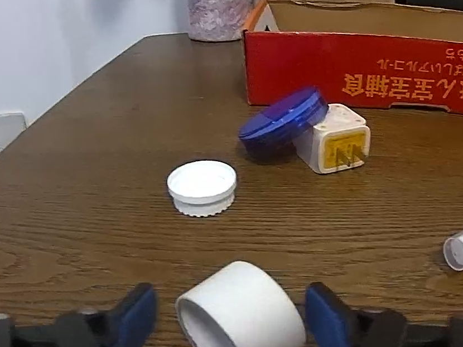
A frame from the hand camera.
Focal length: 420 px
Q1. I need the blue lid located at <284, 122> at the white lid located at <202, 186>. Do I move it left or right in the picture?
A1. left

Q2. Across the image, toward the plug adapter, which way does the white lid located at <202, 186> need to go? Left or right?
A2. right

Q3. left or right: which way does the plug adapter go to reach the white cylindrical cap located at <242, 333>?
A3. left

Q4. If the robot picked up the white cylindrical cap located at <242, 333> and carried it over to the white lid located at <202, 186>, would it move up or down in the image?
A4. up

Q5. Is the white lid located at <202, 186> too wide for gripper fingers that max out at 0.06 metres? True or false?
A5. false

